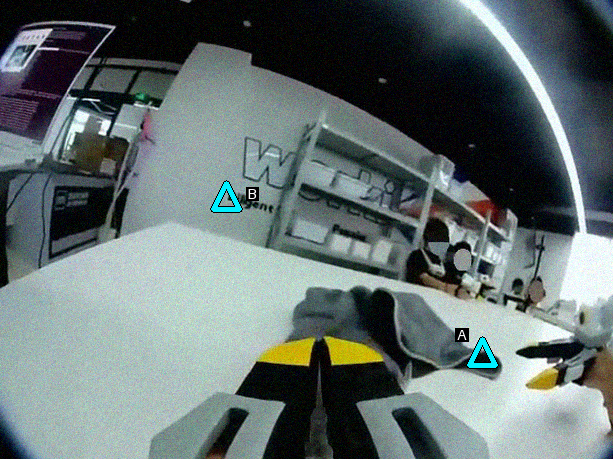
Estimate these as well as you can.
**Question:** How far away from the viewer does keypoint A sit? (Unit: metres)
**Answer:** 0.27

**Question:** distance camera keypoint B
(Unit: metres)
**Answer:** 2.44

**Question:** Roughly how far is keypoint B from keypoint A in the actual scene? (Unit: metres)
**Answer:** 2.53

